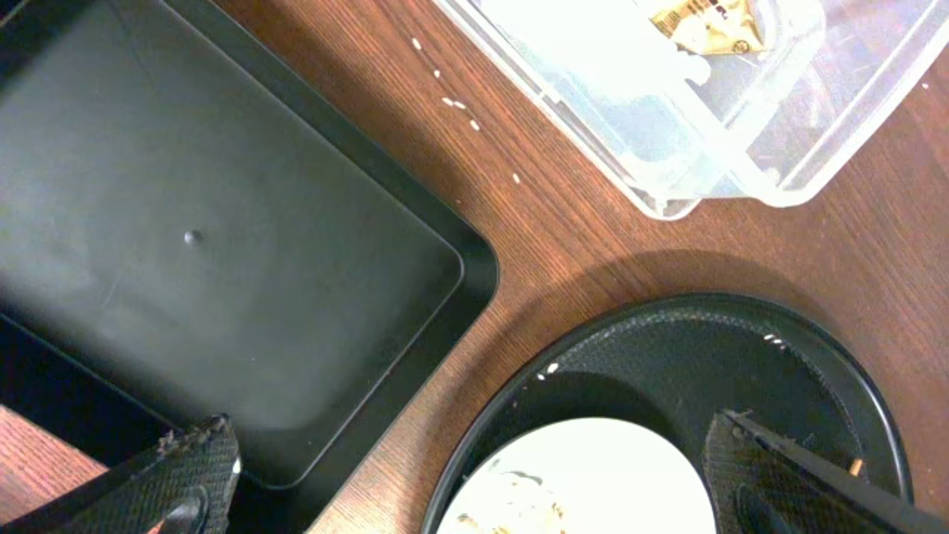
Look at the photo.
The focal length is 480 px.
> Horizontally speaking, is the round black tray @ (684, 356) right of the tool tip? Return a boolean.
true
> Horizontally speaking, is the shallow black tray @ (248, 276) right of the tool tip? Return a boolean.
false
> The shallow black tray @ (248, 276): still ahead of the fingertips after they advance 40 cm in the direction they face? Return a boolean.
false
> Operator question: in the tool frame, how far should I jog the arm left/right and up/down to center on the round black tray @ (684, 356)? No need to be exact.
right by 14 cm, down by 12 cm
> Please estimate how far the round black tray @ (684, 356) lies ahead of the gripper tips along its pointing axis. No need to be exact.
19 cm
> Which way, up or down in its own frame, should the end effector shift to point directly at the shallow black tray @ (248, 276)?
down
